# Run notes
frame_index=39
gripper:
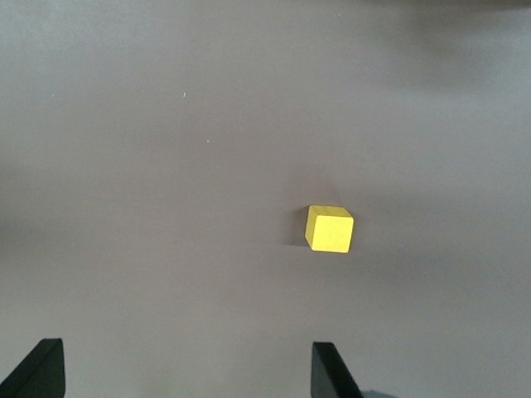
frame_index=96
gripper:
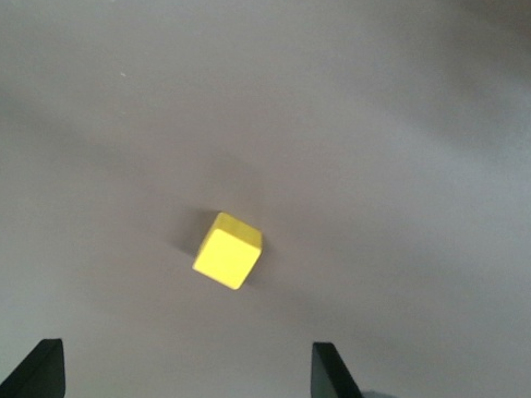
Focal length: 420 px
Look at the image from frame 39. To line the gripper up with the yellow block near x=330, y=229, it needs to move 16 cm right.
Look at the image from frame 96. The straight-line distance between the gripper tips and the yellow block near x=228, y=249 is 24 cm.
